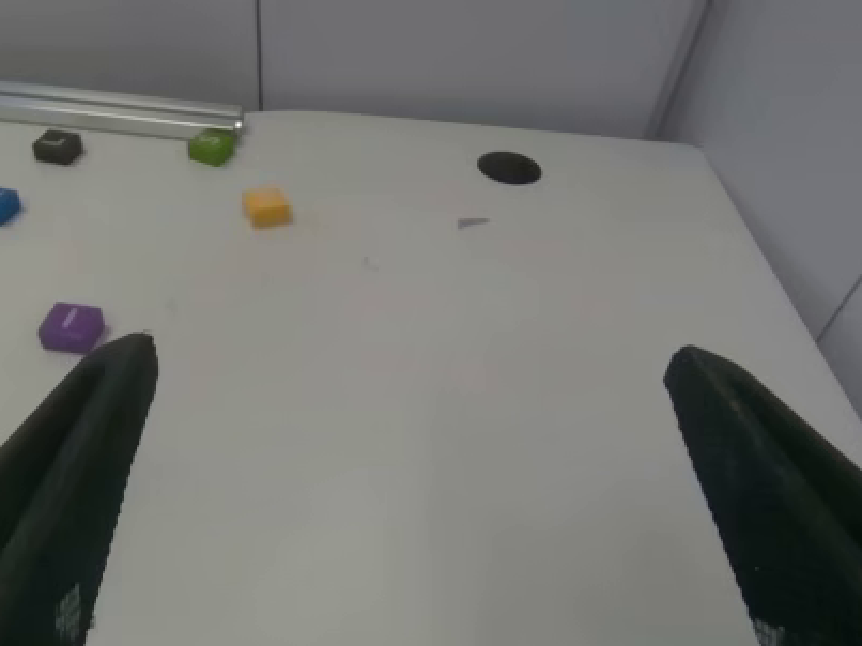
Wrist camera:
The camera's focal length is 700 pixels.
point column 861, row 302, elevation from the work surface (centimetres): 2.8
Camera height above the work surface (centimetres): 30.4
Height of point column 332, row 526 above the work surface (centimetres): 0.0
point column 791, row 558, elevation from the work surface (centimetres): 23.3
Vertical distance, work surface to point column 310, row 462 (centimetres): 0.0
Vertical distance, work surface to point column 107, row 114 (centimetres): 1.8
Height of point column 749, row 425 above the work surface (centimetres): 23.5
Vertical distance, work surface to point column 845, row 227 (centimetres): 5.5
